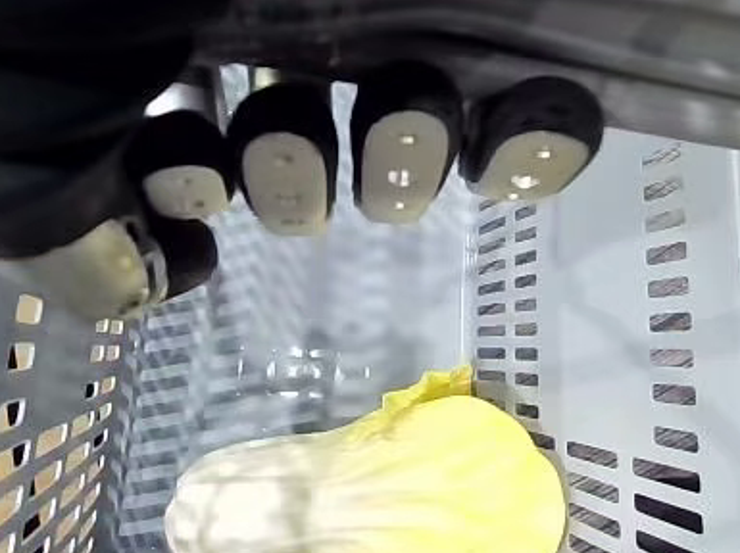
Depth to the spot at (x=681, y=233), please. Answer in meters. 0.222
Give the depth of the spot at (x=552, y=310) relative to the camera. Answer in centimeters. 29.5
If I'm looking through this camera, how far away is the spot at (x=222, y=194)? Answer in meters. 0.093
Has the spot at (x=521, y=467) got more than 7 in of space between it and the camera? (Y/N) Y
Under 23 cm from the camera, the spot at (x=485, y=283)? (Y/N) N
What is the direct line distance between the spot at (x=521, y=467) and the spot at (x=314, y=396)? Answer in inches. 4.9
